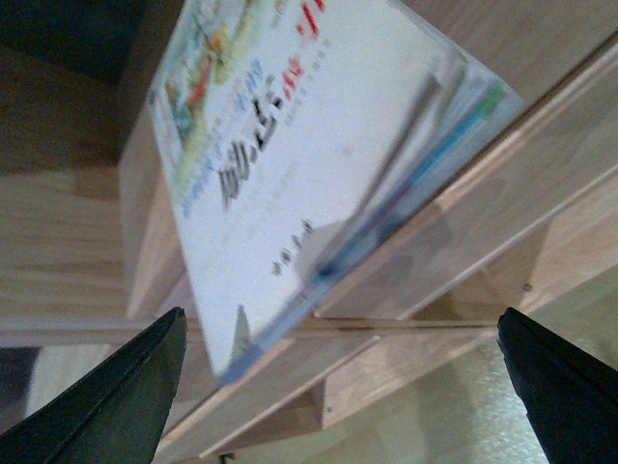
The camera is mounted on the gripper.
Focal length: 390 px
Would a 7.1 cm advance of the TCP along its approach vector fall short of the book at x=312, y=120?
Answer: no
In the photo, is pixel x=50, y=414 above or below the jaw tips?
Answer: below
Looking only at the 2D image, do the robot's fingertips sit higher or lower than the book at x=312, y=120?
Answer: lower
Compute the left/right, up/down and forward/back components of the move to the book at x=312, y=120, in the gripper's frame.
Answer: 0.7 cm to the left / 4.1 cm up / 4.7 cm forward
